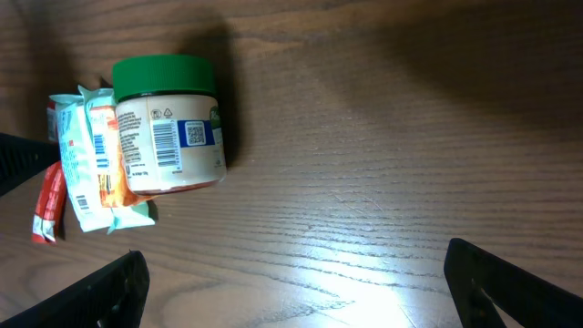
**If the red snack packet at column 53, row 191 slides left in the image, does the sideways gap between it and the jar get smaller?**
No

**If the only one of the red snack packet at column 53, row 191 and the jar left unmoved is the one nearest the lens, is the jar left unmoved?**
Yes

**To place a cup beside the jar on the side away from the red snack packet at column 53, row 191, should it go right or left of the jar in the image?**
Right

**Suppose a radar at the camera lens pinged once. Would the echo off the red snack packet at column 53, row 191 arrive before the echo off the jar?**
No

